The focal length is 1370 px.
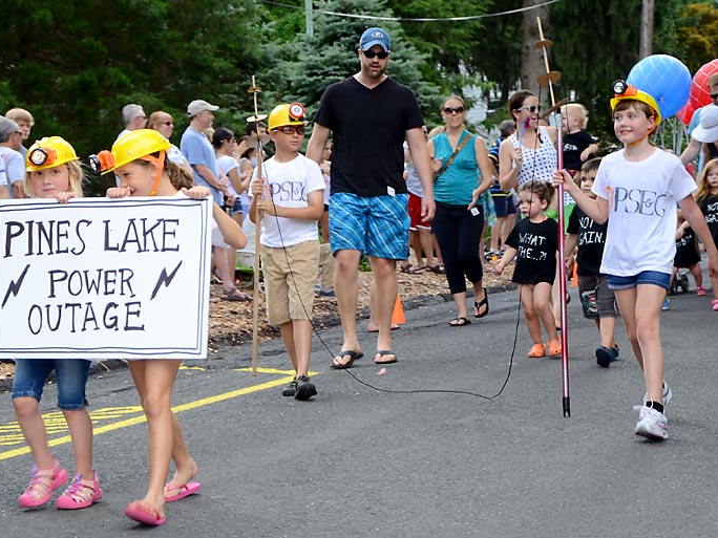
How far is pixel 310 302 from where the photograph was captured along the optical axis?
359 inches

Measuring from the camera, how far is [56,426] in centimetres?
834

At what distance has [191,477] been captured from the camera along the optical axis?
6.21 m

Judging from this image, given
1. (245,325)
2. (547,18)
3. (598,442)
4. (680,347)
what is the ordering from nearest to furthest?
(598,442) < (680,347) < (245,325) < (547,18)

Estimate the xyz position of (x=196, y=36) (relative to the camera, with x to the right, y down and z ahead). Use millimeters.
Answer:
(-2877, -4134, 24366)

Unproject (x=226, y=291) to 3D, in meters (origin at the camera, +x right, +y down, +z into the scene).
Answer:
(-1.40, 0.23, 14.44)

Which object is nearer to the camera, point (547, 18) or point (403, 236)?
point (403, 236)

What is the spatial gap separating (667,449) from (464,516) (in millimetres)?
1668

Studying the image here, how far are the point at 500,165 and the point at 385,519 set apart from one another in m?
7.99

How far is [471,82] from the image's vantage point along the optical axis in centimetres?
3270

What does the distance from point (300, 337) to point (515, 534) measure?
3.64 m

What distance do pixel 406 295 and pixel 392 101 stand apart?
580cm

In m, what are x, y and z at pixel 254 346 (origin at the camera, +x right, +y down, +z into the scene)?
(-0.67, 0.50, 8.83)

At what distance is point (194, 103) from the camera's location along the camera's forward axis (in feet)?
46.7

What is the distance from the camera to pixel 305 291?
9.12m

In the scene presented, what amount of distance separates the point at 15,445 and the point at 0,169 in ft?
12.8

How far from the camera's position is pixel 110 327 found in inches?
237

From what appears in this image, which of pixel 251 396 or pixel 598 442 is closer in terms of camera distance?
pixel 598 442

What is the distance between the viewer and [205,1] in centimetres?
2405

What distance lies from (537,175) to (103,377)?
4.86 m

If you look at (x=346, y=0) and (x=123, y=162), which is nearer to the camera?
(x=123, y=162)

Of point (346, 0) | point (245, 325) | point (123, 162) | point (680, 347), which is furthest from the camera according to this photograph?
point (346, 0)

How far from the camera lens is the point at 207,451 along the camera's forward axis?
724 cm
